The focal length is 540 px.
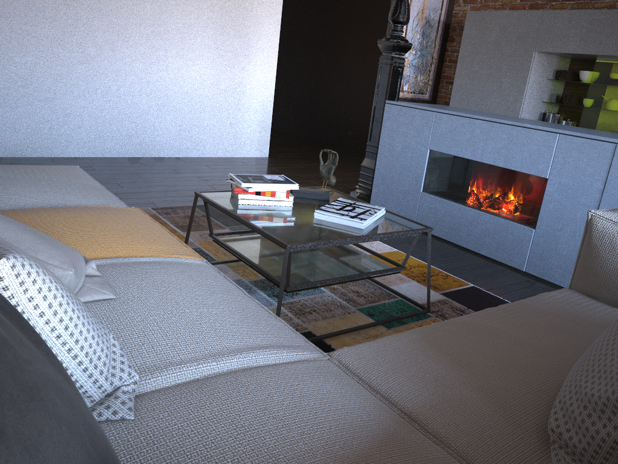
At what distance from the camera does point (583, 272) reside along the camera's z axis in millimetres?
1855

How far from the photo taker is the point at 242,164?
539 cm

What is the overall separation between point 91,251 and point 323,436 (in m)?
1.01

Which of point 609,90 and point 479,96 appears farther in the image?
point 479,96

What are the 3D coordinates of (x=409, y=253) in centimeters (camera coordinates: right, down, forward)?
(44, 8, 233)

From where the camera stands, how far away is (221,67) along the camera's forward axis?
17.6 ft

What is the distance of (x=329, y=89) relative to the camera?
7.38 m

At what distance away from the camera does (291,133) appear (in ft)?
26.9

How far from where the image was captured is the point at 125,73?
4830 millimetres

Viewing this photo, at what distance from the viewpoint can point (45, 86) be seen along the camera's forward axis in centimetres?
449

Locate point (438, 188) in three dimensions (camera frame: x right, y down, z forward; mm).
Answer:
(876, -319, 3620)

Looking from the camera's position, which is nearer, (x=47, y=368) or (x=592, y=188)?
(x=47, y=368)

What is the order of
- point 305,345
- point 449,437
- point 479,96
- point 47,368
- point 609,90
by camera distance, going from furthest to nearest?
point 479,96 > point 609,90 > point 305,345 > point 449,437 > point 47,368

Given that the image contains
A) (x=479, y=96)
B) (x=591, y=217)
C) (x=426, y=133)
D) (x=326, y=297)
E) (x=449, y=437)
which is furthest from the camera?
(x=479, y=96)

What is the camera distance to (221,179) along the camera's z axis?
15.2 ft

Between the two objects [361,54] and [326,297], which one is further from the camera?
[361,54]

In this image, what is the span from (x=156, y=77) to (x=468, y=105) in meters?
3.41

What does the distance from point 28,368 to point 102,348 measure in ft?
1.06

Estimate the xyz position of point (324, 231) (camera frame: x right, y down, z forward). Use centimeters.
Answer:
(6, -2, 208)

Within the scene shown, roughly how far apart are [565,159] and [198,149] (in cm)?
364

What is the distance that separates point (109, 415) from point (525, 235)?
274 cm

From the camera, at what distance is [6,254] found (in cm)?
69

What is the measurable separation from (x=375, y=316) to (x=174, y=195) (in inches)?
84.3
